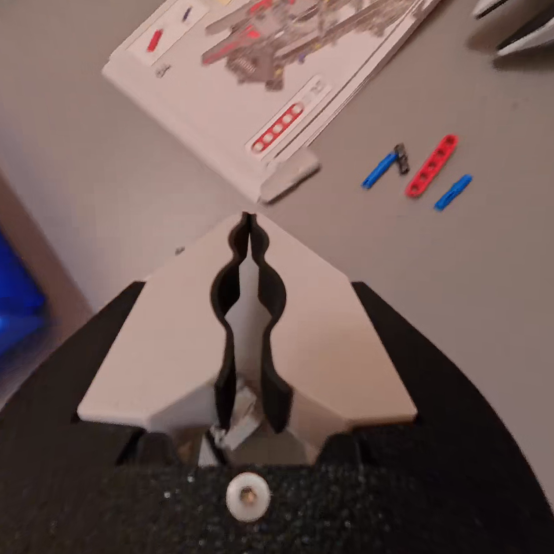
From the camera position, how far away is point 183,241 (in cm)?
19.3

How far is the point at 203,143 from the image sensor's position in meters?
0.197

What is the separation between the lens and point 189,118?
0.648 ft

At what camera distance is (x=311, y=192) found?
19.7 centimetres

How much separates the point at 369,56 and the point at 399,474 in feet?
0.693

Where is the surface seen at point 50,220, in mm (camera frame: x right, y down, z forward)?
(-131, -33, 192)

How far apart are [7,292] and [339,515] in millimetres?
167

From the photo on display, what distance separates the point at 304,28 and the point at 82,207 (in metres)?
0.166

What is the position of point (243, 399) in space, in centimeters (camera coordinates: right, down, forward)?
(-1.8, 6.0, 18.0)

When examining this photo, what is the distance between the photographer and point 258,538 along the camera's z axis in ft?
0.159

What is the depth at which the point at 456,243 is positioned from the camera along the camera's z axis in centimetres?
19.6

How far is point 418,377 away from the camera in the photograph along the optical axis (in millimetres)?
76

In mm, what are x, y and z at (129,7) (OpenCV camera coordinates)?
(-92, -169, 203)

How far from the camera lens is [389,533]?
0.165ft

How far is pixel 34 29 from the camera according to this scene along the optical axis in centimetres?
20.1
